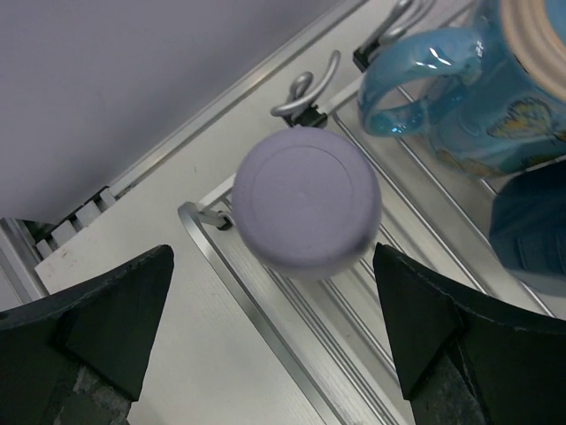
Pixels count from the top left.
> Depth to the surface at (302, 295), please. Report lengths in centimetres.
27.2 centimetres.
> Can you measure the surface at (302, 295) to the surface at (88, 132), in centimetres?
21.3 centimetres.
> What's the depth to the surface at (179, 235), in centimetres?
29.1 centimetres.
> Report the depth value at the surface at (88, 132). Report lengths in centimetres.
27.1 centimetres.
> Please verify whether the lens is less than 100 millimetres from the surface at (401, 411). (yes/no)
No.
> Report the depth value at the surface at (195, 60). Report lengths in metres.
0.274 metres.
